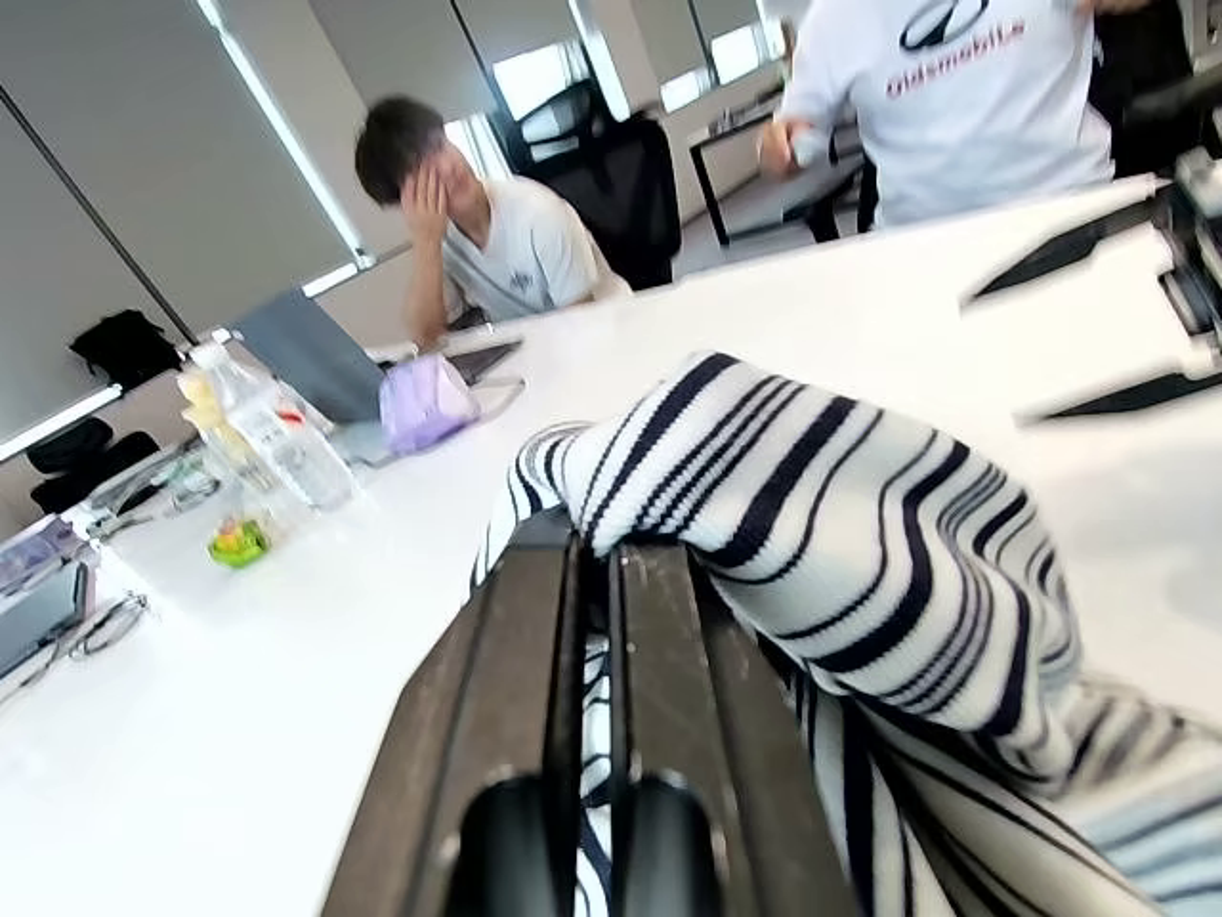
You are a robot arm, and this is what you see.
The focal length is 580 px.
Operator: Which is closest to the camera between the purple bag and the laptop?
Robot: purple bag
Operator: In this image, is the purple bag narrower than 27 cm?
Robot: Yes
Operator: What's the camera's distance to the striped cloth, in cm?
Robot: 8.5
